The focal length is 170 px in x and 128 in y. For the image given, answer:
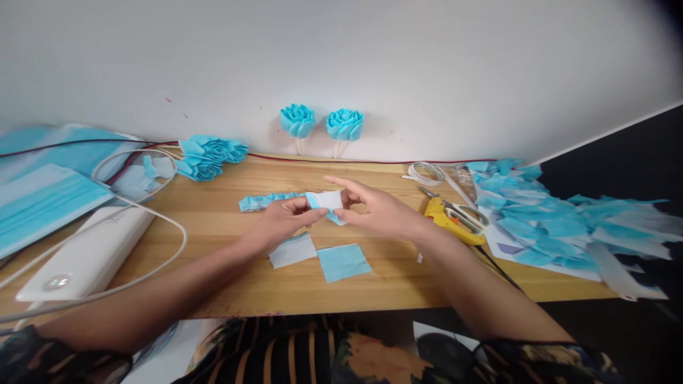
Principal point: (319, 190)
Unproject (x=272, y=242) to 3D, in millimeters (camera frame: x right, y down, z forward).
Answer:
(-56, 82, 200)

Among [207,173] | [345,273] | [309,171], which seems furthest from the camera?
[309,171]

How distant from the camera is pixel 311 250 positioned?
0.907 ft

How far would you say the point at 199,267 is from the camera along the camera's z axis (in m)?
0.183

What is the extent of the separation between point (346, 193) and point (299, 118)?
0.613ft

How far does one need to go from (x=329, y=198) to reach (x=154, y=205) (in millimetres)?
317

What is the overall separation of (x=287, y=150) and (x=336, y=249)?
0.312 m

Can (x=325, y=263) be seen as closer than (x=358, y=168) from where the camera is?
Yes

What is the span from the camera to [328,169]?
414 mm

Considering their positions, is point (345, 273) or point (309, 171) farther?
point (309, 171)

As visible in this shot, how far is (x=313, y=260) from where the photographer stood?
26.7 cm

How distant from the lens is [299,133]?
0.295 meters

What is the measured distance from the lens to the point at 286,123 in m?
0.289

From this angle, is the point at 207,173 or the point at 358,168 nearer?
the point at 207,173

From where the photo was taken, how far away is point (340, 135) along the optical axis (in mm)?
299

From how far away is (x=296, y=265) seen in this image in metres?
0.260

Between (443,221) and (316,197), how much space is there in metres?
0.278

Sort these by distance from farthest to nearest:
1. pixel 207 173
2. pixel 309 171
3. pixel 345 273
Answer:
pixel 309 171
pixel 207 173
pixel 345 273

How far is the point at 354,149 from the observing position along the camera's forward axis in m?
0.440

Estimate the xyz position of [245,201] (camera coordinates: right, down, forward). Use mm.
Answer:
(-137, 27, 313)

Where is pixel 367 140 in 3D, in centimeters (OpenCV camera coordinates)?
(12.8, -17.7, 44.0)

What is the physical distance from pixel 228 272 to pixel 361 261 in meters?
0.194

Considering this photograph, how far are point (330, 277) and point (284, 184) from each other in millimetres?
245
